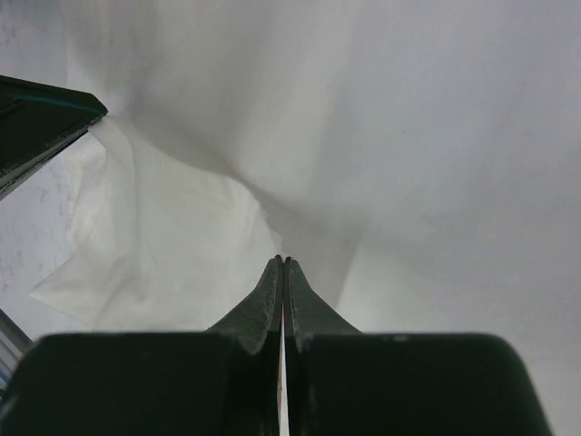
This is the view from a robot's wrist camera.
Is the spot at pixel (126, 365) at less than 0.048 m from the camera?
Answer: yes
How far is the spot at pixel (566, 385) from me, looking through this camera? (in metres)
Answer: 0.14 m
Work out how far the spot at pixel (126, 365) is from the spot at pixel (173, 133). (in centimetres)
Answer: 21 cm
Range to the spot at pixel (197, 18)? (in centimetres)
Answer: 20 cm
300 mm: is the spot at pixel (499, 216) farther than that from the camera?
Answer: no
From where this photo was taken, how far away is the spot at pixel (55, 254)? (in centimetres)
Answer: 33 cm
